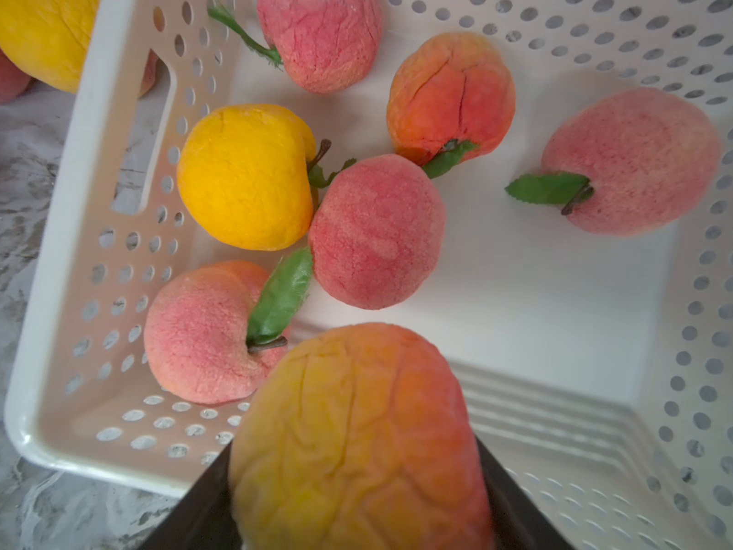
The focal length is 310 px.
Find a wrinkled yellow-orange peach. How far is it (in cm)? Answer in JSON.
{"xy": [354, 468], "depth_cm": 6.3}
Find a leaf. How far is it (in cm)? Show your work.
Pixel: (284, 293)
Opposite edges: (255, 346), (309, 247)
Span in the image = sqrt((309 - 255)^2 + (346 - 247)^2) = 113 px
Real span ≈ 5.0 cm
Depth = focal length * real span / span in the image = 310 * 5.0 / 113 = 13.7 cm
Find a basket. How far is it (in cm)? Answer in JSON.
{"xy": [620, 350], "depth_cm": 21.0}
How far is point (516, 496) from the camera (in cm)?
6.9
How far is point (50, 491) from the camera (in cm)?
19.7
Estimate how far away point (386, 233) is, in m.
0.135
